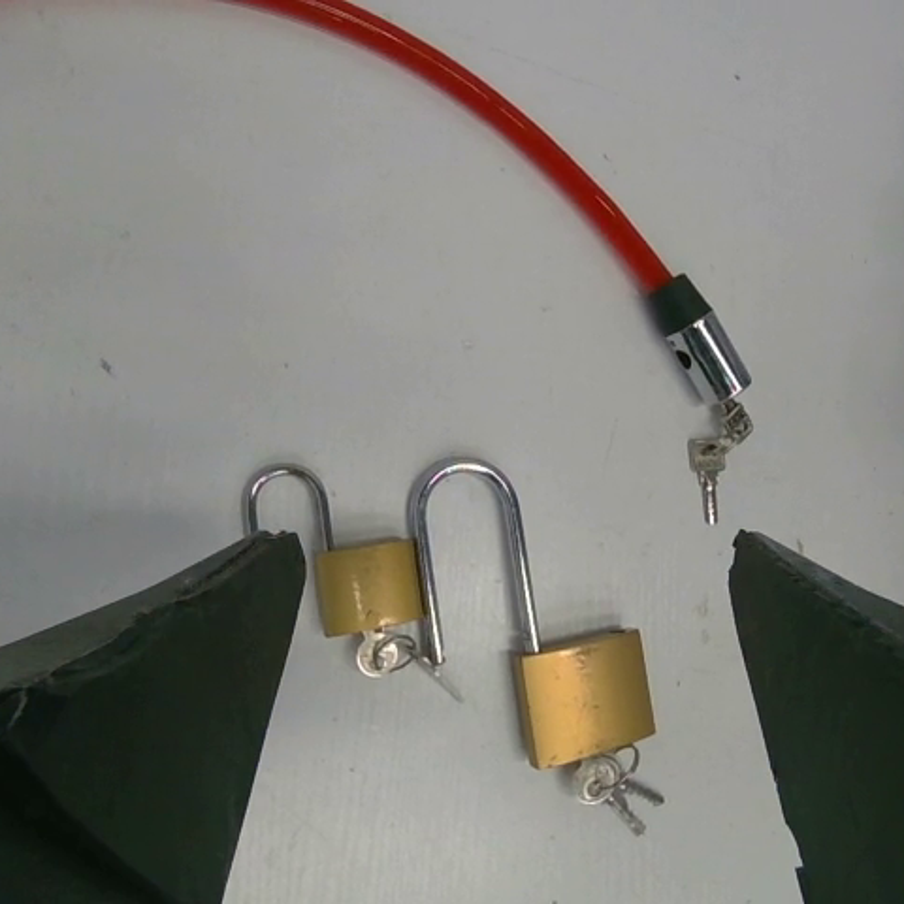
I need to know whether the brass padlock located at (582, 688) is less than 100 millimeters from the hand's fingertips. (yes/no)
no
